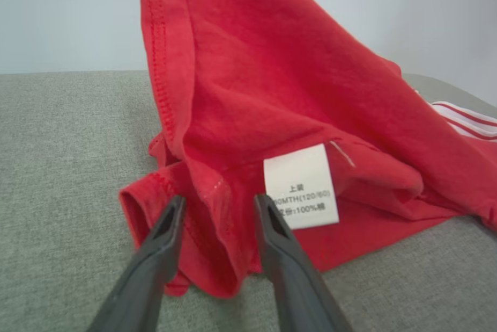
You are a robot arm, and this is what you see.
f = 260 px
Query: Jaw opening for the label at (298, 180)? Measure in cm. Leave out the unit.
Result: 2.5
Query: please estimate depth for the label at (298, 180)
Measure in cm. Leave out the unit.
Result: 10.6
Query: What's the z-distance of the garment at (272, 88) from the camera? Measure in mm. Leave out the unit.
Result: 139
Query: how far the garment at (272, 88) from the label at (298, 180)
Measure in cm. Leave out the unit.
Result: 5.9
